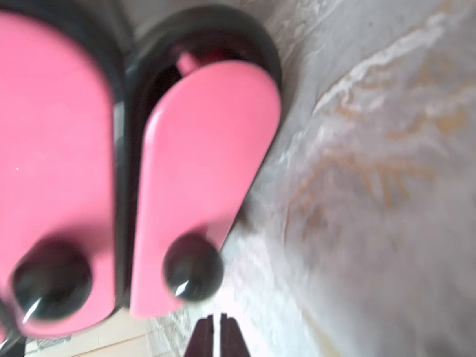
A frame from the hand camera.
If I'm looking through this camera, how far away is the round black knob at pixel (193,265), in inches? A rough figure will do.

5 inches

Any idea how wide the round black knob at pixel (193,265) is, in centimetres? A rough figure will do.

3 centimetres

